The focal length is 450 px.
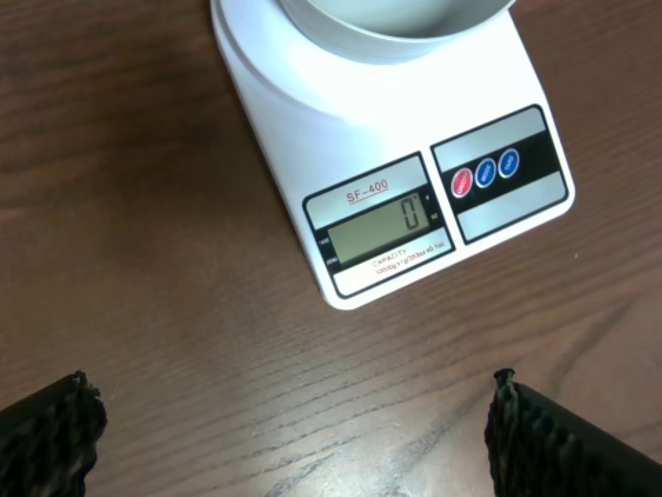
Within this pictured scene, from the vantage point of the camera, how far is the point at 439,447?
24.7cm

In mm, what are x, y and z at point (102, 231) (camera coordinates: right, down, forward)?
(-118, -9, 223)

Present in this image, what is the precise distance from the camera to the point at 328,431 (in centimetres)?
23.7

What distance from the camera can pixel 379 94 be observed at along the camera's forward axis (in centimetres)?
22.1

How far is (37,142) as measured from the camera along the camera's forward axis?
0.721 feet

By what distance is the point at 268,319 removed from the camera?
23.5 centimetres

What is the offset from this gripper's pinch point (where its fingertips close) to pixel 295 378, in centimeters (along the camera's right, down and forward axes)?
(-1.1, 3.5, 14.1)

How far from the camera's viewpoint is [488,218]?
0.244m

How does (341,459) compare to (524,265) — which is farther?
(524,265)

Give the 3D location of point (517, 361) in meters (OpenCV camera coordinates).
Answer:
(0.104, 0.063, 0.259)

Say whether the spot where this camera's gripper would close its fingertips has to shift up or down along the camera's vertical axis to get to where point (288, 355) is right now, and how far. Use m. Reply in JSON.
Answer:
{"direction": "down", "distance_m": 0.023}

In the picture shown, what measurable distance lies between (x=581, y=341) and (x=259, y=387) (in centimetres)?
18.5

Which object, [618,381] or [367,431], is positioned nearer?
[367,431]

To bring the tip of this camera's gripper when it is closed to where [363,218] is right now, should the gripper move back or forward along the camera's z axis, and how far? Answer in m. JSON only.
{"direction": "forward", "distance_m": 0.134}

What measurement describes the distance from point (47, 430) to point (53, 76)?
211mm

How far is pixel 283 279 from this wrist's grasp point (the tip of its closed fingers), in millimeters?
145

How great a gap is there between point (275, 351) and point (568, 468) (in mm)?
172

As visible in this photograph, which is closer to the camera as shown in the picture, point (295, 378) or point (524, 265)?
point (295, 378)

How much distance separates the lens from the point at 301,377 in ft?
0.775

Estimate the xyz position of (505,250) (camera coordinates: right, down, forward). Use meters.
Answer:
(0.098, 0.001, 0.262)

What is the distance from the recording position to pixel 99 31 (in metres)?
0.229

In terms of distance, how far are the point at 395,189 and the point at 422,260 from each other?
3.9 cm

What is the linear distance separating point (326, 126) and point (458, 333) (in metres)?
0.133

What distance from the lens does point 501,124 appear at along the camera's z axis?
0.800 ft

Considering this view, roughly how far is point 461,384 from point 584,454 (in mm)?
184
